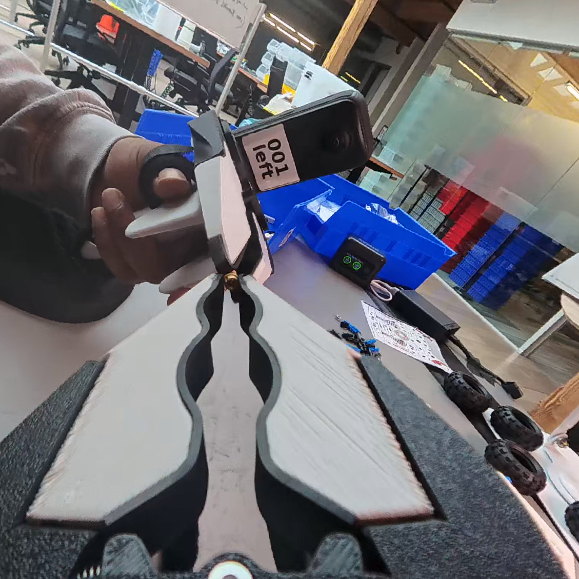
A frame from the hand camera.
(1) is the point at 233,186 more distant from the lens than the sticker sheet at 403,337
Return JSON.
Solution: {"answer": false}
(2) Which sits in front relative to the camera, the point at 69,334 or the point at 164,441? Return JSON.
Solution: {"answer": "point at 164,441"}
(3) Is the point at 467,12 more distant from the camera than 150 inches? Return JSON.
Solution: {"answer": true}
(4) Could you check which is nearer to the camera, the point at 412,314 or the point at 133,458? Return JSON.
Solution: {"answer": "point at 133,458"}
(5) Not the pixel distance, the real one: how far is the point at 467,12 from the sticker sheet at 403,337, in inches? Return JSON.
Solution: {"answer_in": 244}
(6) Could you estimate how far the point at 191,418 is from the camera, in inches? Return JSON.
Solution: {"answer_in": 3}
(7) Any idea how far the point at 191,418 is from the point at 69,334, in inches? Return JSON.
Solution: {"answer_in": 9}
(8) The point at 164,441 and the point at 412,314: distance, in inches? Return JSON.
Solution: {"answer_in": 26}
